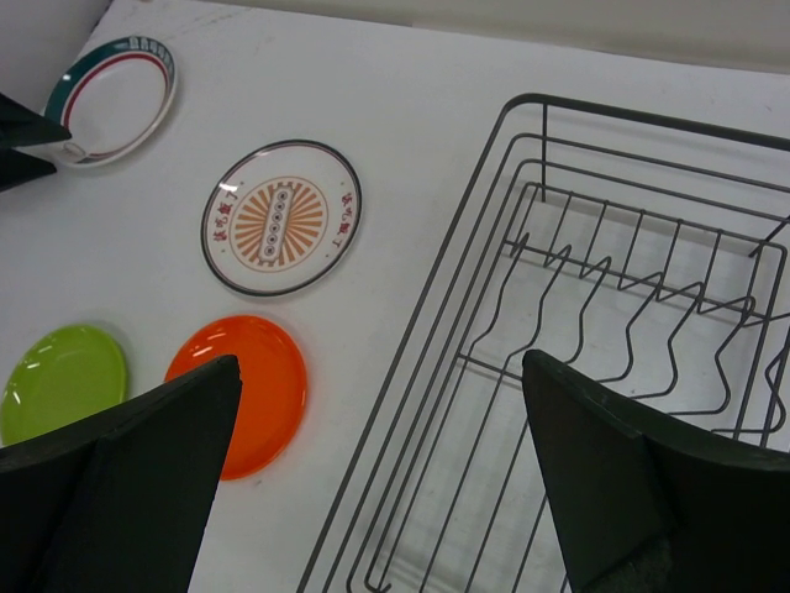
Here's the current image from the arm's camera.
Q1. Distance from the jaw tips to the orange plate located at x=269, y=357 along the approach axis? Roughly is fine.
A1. Roughly 174 millimeters

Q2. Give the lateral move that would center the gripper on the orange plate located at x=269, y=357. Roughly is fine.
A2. 114 millimeters to the left

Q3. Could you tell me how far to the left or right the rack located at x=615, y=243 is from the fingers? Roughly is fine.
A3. 197 millimeters to the right

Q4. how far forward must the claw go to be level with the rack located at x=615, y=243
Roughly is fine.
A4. Roughly 228 millimeters

